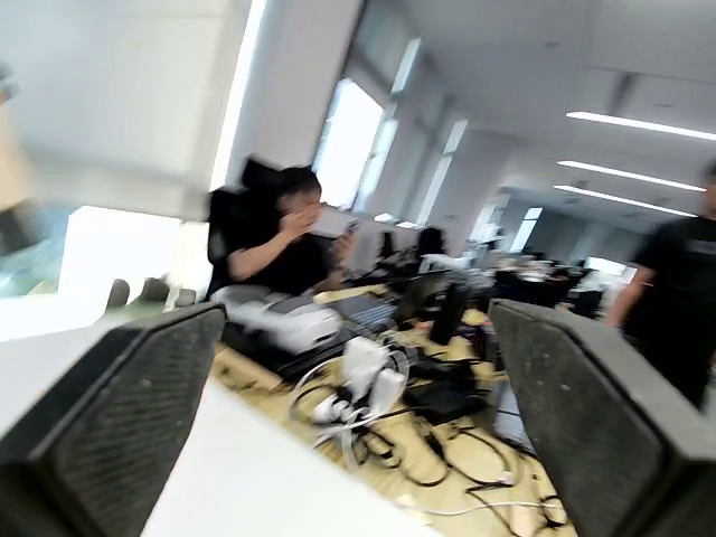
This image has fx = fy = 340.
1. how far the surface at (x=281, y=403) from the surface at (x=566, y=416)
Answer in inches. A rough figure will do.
23
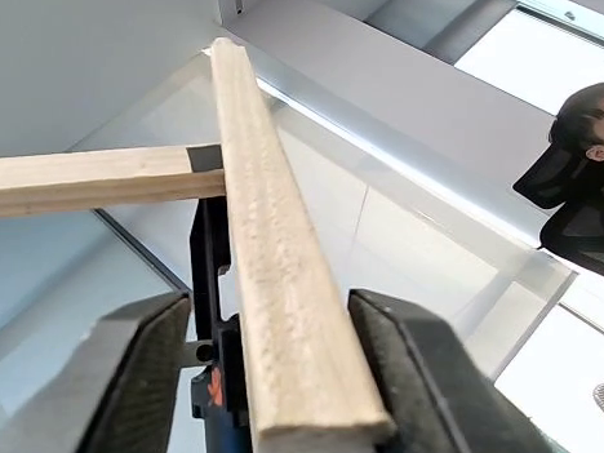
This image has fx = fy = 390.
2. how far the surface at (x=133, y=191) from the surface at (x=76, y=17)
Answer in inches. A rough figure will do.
72
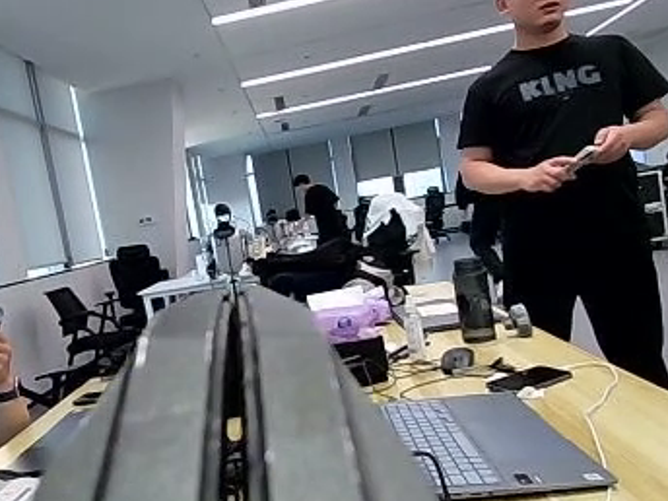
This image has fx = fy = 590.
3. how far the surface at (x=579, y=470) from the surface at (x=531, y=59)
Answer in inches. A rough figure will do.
55
